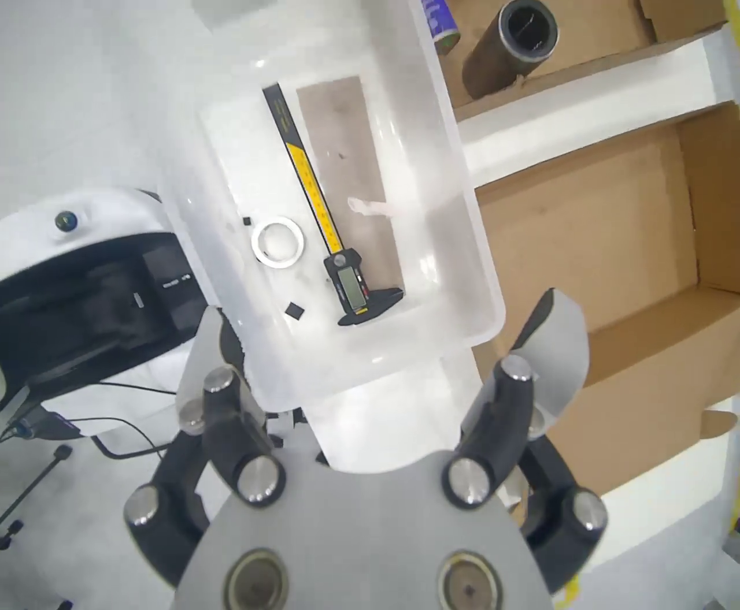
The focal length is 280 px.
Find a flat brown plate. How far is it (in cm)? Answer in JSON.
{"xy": [347, 163], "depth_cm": 26.3}
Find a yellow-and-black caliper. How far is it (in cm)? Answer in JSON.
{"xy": [322, 230], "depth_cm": 26.6}
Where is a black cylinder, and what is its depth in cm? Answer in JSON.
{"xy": [509, 47], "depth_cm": 19.2}
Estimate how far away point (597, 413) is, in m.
0.281
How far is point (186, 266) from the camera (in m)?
0.721
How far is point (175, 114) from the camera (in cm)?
24.0
